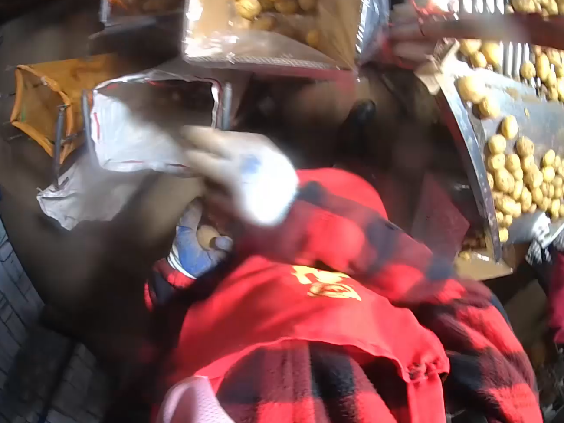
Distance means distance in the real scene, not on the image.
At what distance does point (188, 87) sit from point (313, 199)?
0.675 meters

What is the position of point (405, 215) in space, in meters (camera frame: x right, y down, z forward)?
(0.537, 0.023, 1.074)

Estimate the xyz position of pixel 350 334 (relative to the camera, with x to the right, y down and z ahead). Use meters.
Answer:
(0.045, 0.081, 0.159)

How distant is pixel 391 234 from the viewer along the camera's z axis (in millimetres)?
288

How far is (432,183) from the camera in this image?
777 mm

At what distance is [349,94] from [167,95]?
2.328 ft

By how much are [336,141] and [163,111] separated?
2.317 feet

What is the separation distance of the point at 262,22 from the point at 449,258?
0.782 metres

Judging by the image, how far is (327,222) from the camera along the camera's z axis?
276 millimetres

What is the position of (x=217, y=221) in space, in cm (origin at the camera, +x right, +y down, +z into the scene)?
(-9.2, 1.5, 37.6)

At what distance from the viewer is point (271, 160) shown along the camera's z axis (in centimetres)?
30.1

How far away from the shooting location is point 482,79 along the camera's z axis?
1.099 feet

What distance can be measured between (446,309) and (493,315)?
0.053 metres

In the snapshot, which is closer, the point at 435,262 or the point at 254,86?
the point at 435,262

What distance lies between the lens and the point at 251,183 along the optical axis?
278 mm

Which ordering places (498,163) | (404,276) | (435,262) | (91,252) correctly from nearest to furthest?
(404,276)
(498,163)
(435,262)
(91,252)

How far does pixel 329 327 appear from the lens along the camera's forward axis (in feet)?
0.527

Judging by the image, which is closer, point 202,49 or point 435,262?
point 202,49

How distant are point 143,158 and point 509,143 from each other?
2.666ft

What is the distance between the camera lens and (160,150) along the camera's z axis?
57.8 cm

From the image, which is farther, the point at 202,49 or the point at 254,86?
the point at 254,86

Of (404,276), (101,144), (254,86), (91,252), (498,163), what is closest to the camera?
(404,276)

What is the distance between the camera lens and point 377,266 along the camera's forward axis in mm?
284
